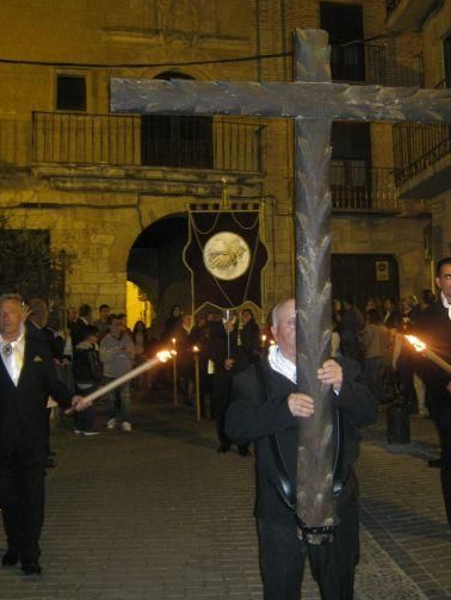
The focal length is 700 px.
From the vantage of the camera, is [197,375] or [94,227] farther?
[94,227]

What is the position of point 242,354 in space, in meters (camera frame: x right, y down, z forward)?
(0.24, 0.74, 9.56)

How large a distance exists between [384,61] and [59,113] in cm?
923

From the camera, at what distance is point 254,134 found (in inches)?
736

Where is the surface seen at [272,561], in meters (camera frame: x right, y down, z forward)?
(0.20, 1.08, 2.92)

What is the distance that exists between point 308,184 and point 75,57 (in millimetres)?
16520

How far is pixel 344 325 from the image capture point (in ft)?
45.7

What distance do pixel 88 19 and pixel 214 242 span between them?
912 centimetres

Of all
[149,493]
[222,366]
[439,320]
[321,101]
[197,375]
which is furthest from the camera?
[197,375]

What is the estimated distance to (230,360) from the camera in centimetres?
950

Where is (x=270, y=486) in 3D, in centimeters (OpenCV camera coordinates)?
(19, 79, 297)

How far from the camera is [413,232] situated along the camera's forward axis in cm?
1967

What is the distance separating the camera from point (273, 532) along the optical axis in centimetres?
293

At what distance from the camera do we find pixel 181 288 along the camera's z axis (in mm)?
20796

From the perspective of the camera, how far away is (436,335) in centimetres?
519

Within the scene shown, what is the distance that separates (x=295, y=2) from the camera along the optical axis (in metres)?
19.0

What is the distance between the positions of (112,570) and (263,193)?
1457 centimetres

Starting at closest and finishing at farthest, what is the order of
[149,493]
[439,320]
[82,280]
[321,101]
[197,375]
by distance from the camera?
[321,101], [439,320], [149,493], [197,375], [82,280]

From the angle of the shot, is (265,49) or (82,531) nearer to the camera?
(82,531)

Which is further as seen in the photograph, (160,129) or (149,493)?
(160,129)

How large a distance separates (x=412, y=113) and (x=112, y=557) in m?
3.73

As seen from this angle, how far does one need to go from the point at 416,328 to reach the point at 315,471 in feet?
9.59

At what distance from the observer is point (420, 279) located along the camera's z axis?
1950cm
